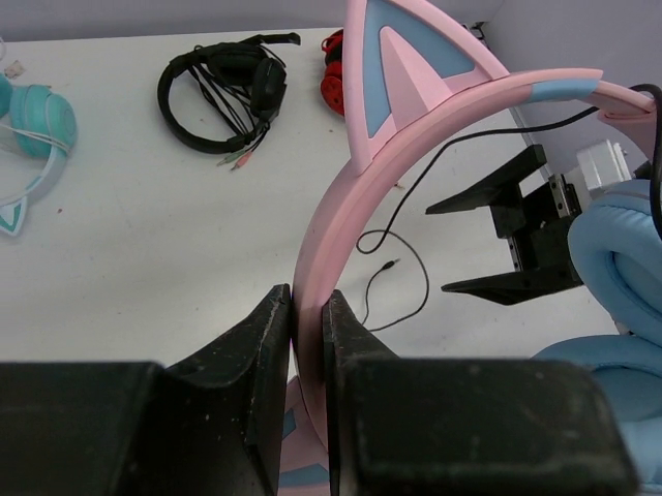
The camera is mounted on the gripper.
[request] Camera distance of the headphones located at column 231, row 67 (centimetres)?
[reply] 60.4cm.
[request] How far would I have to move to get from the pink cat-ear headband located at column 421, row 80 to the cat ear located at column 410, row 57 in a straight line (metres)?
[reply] 0.008m.
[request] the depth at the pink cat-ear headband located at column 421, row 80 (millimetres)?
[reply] 123mm.
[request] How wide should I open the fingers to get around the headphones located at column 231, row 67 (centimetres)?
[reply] 18.8cm.
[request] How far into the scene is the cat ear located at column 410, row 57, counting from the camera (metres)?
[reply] 0.122m.
